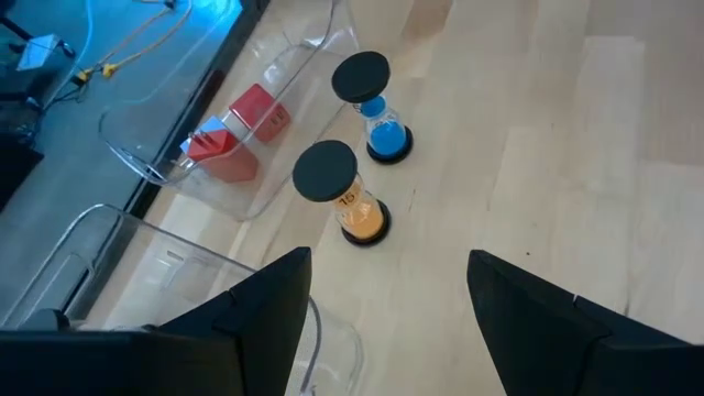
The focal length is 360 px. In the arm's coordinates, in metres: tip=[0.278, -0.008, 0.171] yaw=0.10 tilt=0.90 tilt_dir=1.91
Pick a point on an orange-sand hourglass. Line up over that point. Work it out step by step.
Orange-sand hourglass: at (326, 177)
Spot straight below the gripper: (441, 345)
Offset right in the image ~ -0.056 m
Offset up in the image ~ 0.095 m
Image right, in the arm's axes = (cos(yaw), sin(yaw)) = (cos(0.10), sin(0.10)) = (0.995, 0.100)
Image up, in the arm's axes = (-sin(yaw), cos(yaw)) = (-0.100, 0.995)
Move = offset right * image right + offset up * image up = -0.056 * (0.995, 0.100) + 0.095 * (-0.100, 0.995) = (-0.065, 0.089) m
New position = tip + move = (0.278, -0.008) + (-0.065, 0.089) = (0.213, 0.081) m
Length of the move = sqrt((-0.065)**2 + 0.089**2) = 0.110 m
Lined up already (within 0.02 m)? 0.110 >= 0.02, so no
